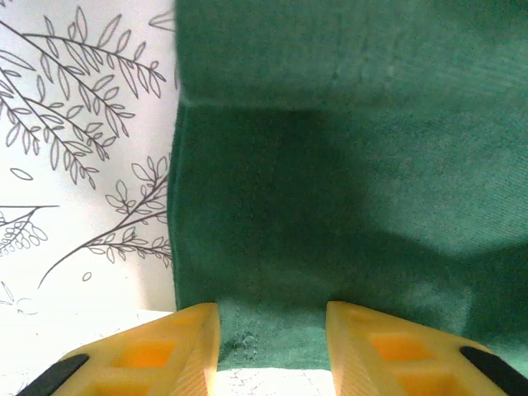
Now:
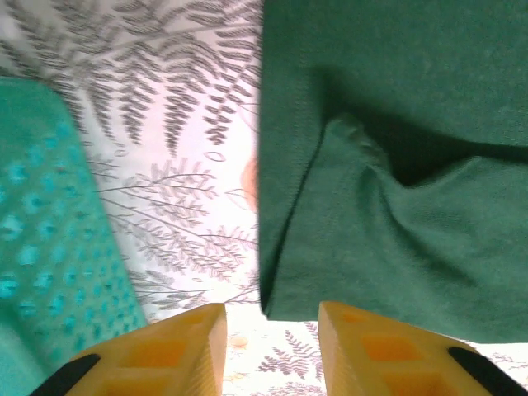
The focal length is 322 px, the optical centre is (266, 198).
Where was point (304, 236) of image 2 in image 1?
[277, 58]
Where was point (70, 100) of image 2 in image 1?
out of view
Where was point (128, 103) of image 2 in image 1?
out of view
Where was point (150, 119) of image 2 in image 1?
out of view
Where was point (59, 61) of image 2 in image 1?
out of view
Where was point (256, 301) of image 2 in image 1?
[156, 249]
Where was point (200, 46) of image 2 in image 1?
out of view
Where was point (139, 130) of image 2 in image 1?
out of view
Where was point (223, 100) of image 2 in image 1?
out of view
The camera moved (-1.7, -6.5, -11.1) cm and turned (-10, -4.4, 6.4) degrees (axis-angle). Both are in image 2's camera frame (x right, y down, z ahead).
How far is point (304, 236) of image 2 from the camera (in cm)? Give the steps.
Same point in image 1: (277, 58)
Lens distortion: small
Corrected for the turn = (277, 58) rotated by (10, 4.4, -6.4) degrees = (284, -18)
Disparity in y = -18 - 236 = -254 px
Pixels from centre = -18 - 198 = -216 px
Depth = (focal length * move down - pixels from centre * move ahead) / disparity = (322 * (-6.5) - (-216) * (-11.1)) / (-254) = (-2093 - 2397.6) / (-254) = -4490.6 / (-254) = 17.7 cm
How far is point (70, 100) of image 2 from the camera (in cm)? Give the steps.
Same point in image 1: out of view, so can't triangulate
Estimated depth ~ 14.5 cm
